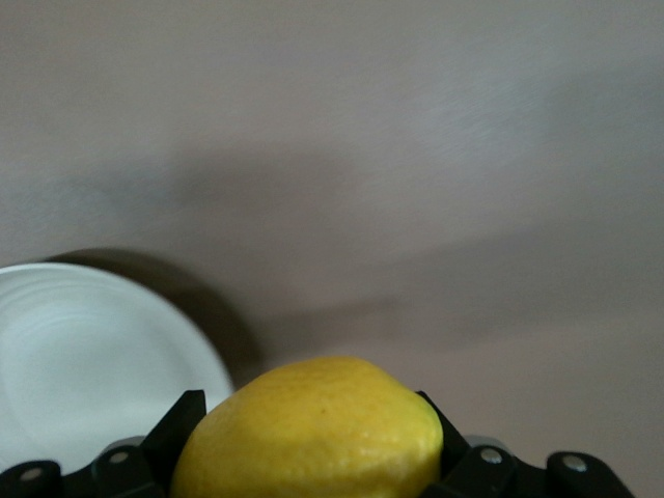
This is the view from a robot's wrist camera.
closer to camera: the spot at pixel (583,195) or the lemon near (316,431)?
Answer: the lemon near (316,431)
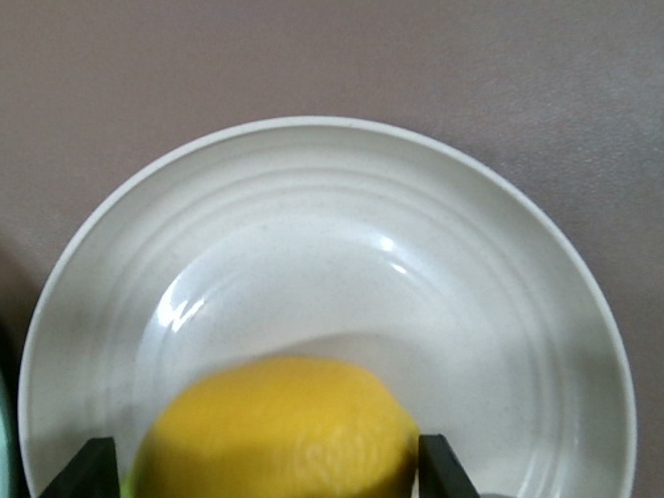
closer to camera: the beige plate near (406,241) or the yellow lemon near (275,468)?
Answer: the yellow lemon
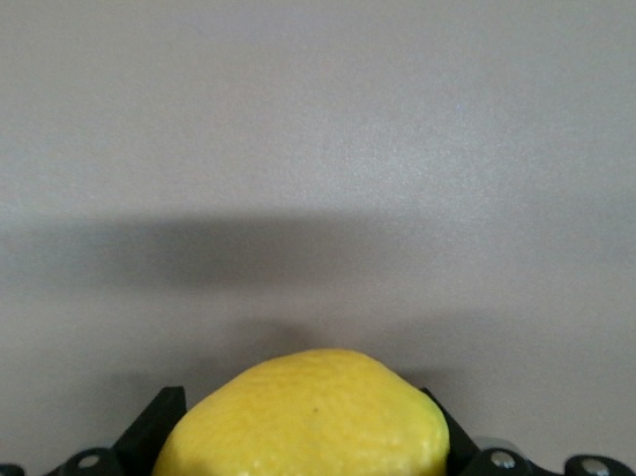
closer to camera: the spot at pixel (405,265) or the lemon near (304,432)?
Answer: the lemon near (304,432)
